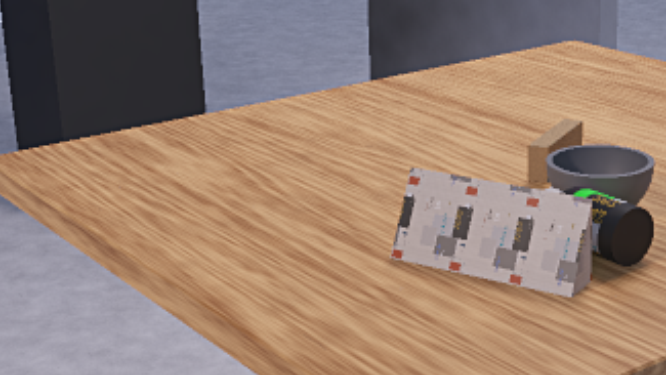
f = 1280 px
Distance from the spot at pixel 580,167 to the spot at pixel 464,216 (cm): 17.9 cm
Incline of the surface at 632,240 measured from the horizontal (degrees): 90 degrees
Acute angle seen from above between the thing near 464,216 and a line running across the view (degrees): 36 degrees
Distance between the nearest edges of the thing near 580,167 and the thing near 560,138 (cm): 4.2 cm
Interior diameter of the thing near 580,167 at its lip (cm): 8.1 cm
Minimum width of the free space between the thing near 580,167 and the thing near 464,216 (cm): 9.4 cm
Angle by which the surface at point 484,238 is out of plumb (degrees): 27 degrees
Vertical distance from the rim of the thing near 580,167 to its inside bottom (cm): 4.0 cm
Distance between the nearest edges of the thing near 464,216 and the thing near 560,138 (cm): 18.5 cm
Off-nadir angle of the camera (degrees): 71 degrees
